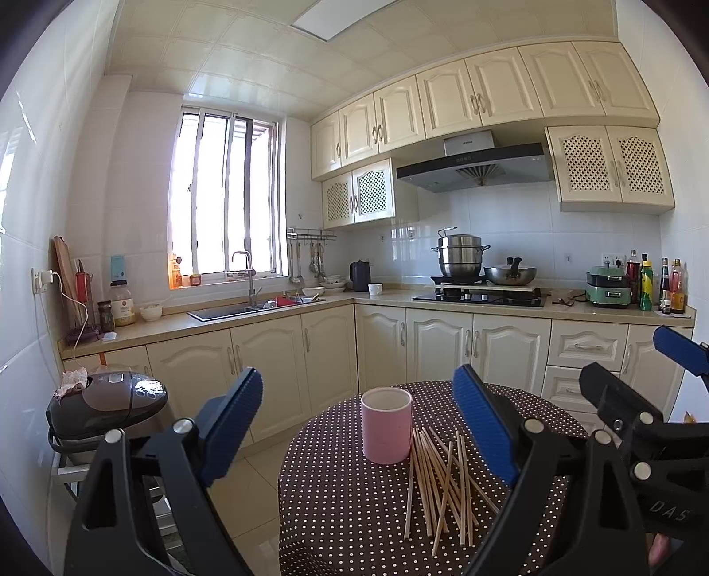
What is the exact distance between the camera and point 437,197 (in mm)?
1913

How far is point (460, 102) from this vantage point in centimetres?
122.7

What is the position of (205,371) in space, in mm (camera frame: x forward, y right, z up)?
(1097, -701, -341)

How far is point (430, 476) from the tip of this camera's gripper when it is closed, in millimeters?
341

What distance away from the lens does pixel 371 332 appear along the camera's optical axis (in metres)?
1.752

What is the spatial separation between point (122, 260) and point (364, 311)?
61.14 inches

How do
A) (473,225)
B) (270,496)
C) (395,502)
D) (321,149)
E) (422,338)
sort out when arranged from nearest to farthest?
(395,502) < (270,496) < (422,338) < (473,225) < (321,149)

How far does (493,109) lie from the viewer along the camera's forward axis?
43.73 inches

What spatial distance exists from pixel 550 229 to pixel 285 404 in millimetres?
1939

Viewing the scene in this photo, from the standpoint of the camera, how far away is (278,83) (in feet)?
4.803

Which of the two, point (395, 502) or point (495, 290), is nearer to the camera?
point (395, 502)

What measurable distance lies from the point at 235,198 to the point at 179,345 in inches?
50.62

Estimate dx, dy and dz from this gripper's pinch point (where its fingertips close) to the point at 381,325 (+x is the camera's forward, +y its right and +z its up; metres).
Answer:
(1.557, 0.154, -0.138)

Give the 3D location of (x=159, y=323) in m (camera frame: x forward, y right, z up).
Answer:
(1.148, -1.027, -0.135)

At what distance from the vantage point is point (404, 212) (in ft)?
6.274

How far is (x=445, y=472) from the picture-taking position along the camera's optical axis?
0.343 metres

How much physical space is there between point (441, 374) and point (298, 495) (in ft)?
4.123

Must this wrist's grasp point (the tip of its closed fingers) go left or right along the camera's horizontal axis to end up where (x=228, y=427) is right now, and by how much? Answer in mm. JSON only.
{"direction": "left", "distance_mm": 45}

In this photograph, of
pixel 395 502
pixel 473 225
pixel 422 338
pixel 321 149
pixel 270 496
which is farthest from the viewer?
pixel 321 149

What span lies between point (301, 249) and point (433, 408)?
185.9cm

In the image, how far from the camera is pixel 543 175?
121.8cm

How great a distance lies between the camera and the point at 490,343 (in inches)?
48.16

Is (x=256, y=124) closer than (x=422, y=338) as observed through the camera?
No

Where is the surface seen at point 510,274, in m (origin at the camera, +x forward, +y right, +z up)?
(1.250, 0.795, 0.120)

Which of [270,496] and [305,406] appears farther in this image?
[305,406]

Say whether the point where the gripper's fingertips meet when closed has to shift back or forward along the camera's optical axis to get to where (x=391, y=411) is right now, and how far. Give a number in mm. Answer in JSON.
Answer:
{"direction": "forward", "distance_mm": 248}

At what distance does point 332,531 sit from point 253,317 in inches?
45.84
